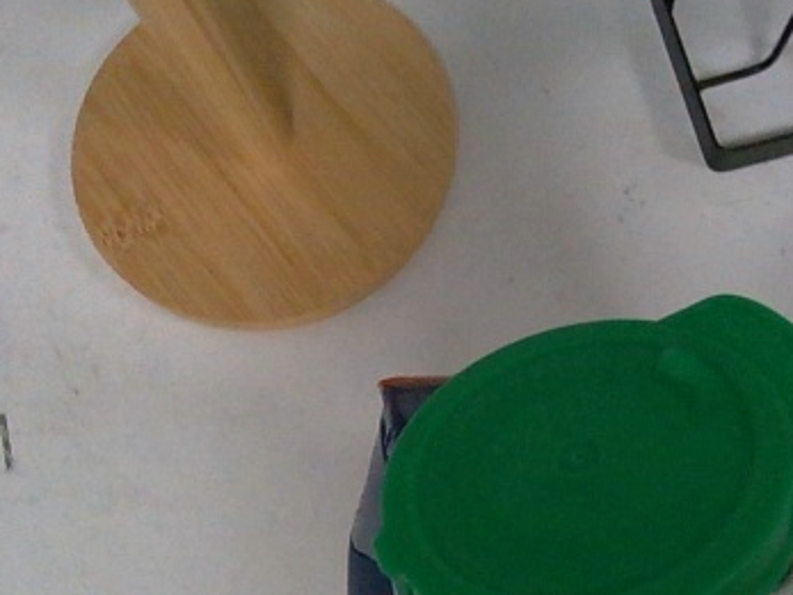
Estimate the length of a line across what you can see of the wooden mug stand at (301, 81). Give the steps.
Physical span ≈ 12.0 cm
Edge pixels: (83, 102), (442, 68)
Span in the image = sqrt((442 - 83)^2 + (102 - 68)^2) = 361 px
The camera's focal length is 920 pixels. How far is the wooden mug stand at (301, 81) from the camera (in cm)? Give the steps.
Distance from the camera = focal length * physical span / span in the image = 920 * 12.0 / 361 = 30.6 cm
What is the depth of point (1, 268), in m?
0.30
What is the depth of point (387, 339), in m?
0.29
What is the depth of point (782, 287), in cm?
28.8
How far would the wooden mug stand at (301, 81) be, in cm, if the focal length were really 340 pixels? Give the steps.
Distance from the camera = focal length * physical span / span in the image = 340 * 12.0 / 361 = 11.3 cm
